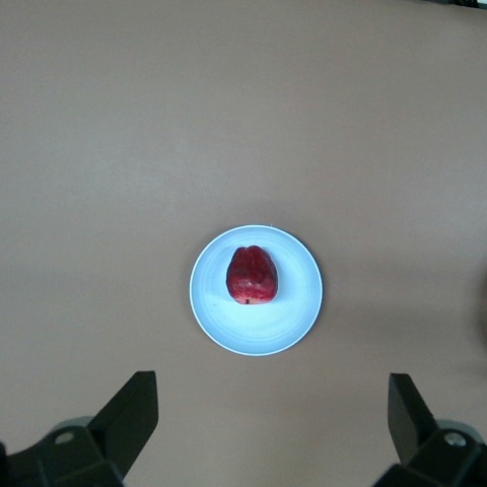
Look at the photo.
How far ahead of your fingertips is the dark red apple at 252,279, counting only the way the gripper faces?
37.4 centimetres
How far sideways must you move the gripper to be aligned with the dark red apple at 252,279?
5.2 centimetres to the left
